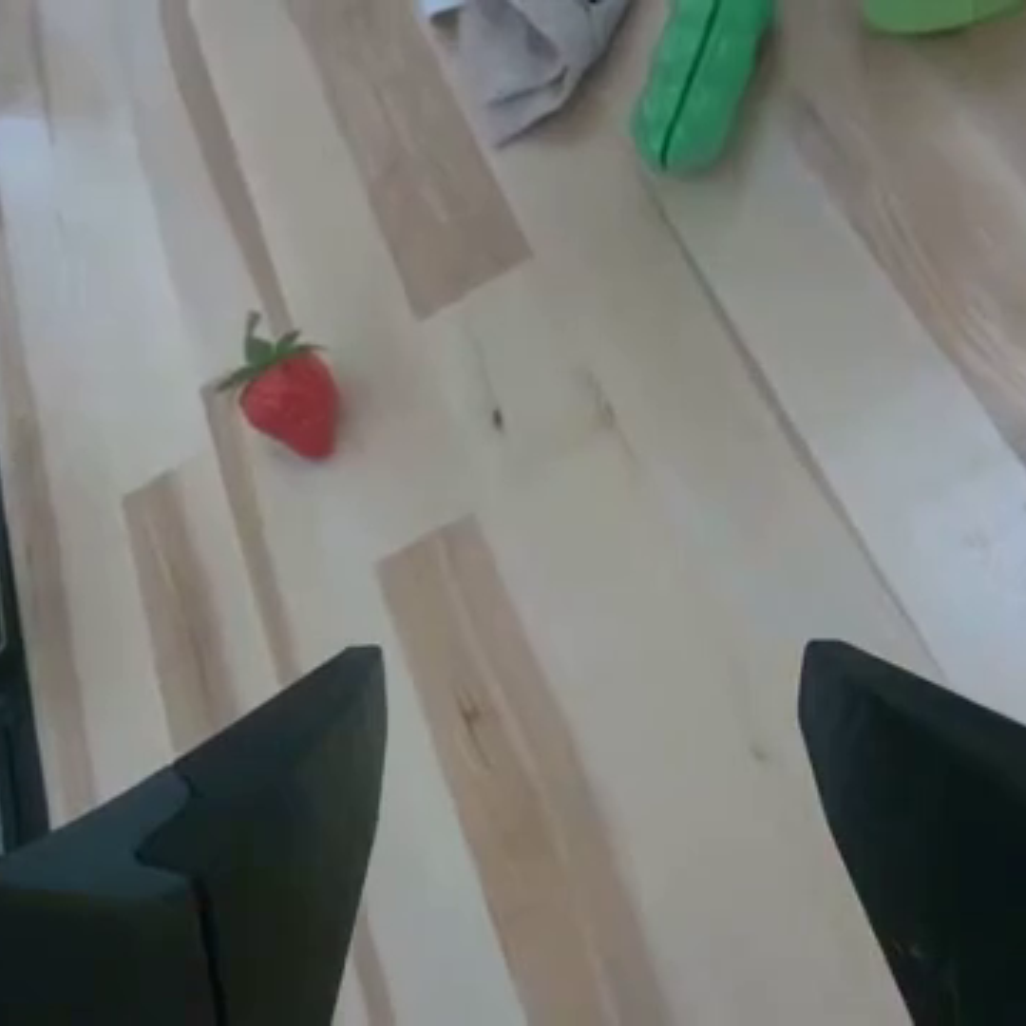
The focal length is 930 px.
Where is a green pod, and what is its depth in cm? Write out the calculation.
Position in the image: (705, 58)
Opposite edges: (650, 64), (742, 95)
Apparent size = √((742 − 650)² + (95 − 64)²) = 97 px
Actual size ≈ 3.0 cm
Depth = focal length × actual size / apparent size = 930 × 3.0 / 97 = 28.8 cm
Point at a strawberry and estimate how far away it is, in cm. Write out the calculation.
Position in the image: (286, 400)
Opposite edges: (240, 368), (337, 409)
Apparent size = √((337 − 240)² + (409 − 368)²) = 105 px
Actual size ≈ 3.4 cm
Depth = focal length × actual size / apparent size = 930 × 3.4 / 105 = 30.1 cm
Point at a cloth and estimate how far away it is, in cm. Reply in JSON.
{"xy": [520, 75], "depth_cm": 32.1}
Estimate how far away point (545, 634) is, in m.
0.270
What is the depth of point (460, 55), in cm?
35.2
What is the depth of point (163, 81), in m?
0.414
